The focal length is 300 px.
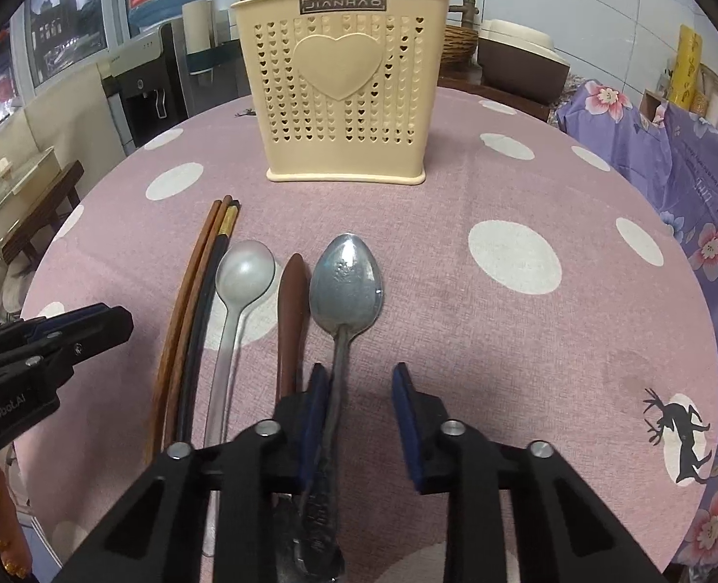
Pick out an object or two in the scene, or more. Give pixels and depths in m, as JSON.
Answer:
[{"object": "cream plastic holder", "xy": [342, 81], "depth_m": 0.164}, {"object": "shiny metal spoon", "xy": [347, 284], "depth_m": 0.143}]

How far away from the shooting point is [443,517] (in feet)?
0.299

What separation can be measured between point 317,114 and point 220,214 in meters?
0.102

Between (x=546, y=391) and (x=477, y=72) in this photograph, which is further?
(x=477, y=72)

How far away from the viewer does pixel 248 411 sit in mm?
120

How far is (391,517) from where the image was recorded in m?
0.092

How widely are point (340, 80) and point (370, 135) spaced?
0.161ft

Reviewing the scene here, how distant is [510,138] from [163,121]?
96.2 centimetres

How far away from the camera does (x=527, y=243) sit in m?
0.188

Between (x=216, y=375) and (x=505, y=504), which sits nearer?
(x=505, y=504)

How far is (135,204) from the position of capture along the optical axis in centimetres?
23.3

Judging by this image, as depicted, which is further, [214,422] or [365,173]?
[365,173]

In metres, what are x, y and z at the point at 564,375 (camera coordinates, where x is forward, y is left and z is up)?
(0.127, -0.110, -0.044)

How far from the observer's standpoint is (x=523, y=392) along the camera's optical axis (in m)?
0.123

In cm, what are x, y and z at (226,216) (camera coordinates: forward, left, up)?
(19.7, 9.6, 5.5)

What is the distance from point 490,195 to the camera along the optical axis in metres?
0.223

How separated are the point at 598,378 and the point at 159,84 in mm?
1059

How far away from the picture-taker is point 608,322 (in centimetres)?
14.5
